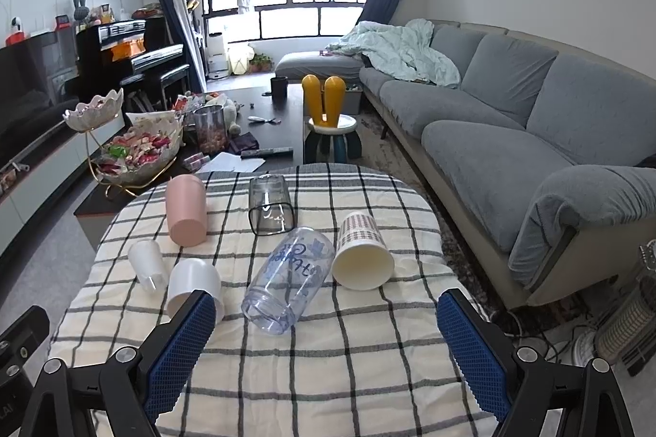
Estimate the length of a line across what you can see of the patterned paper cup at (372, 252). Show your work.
Actual span ~ 6.7 cm
Edges: (336, 247), (392, 256)
Apparent span = sqrt((392 - 336)**2 + (256 - 247)**2) = 57 px
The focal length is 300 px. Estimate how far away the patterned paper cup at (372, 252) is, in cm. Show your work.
Distance = focal length * actual span / apparent span = 300 * 6.7 / 57 = 35.3 cm
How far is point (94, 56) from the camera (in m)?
1.598
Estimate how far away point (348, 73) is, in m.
2.313
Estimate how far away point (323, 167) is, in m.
0.611
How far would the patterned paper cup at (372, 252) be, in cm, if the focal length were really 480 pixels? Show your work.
Distance = focal length * actual span / apparent span = 480 * 6.7 / 57 = 56.4 cm
